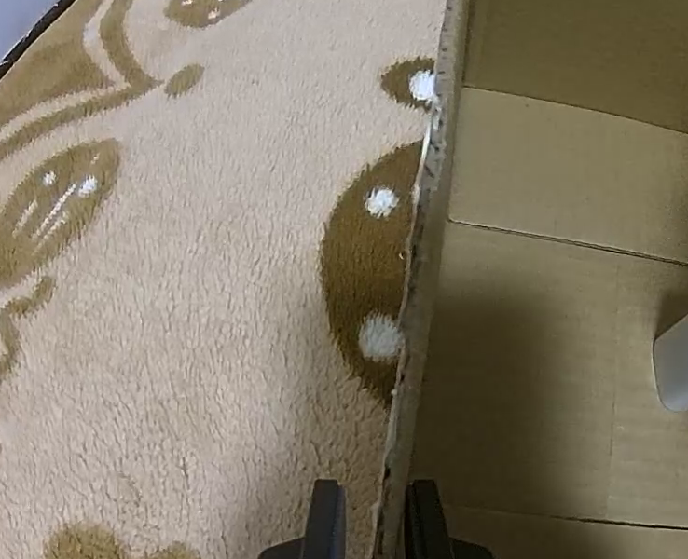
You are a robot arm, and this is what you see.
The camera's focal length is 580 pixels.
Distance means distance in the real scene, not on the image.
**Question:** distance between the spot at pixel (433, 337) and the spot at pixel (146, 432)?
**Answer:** Approx. 10.7 cm

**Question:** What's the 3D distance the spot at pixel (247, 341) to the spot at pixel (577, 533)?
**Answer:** Approx. 13.0 cm

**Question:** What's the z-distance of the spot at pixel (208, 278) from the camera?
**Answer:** Approx. 21.9 cm

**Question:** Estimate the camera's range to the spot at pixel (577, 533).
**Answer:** Approx. 15.5 cm

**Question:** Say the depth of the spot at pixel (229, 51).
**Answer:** Approx. 28.6 cm

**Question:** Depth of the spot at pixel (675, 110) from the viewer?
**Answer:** Approx. 20.6 cm

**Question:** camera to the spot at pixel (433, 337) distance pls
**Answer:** Approx. 18.8 cm

